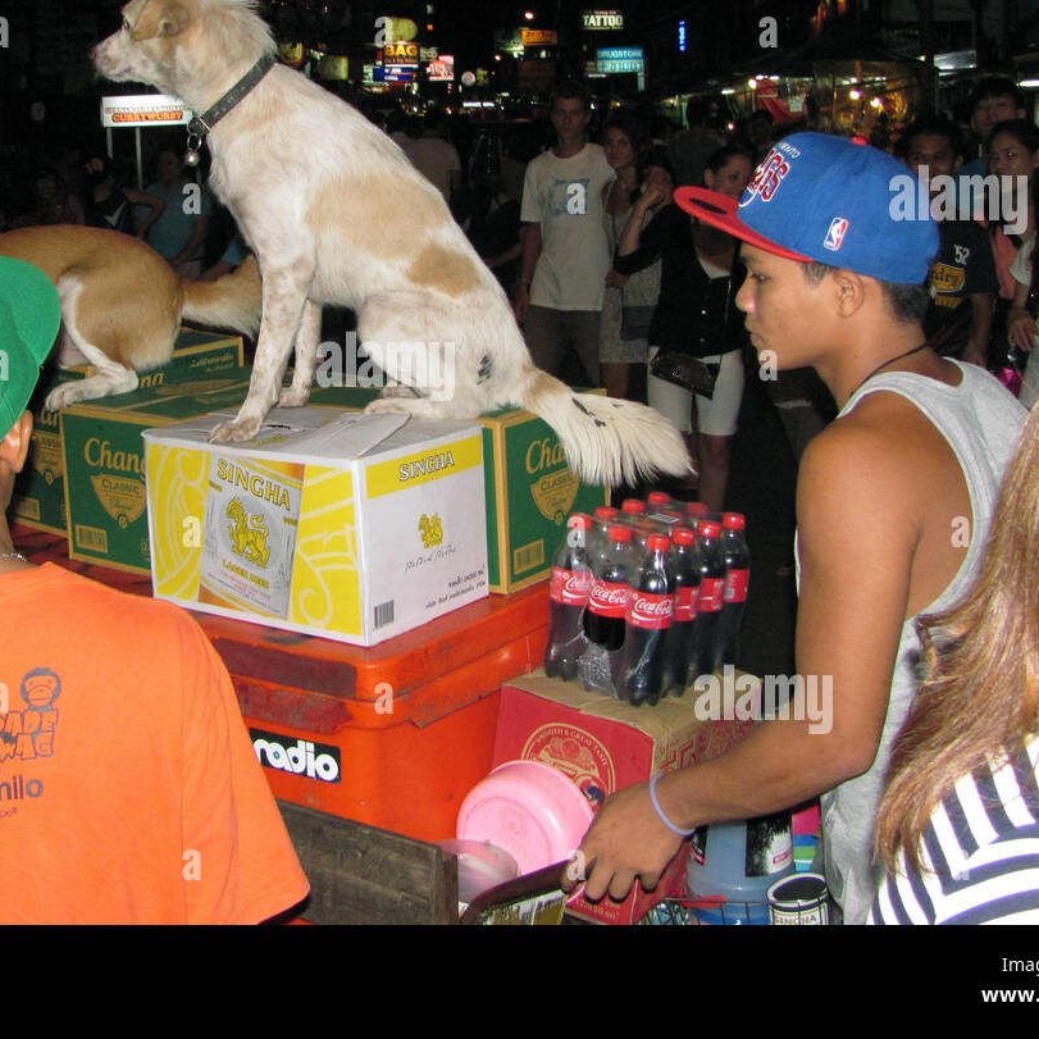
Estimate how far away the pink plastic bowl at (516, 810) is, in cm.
268.4
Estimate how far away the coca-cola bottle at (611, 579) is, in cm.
281.8
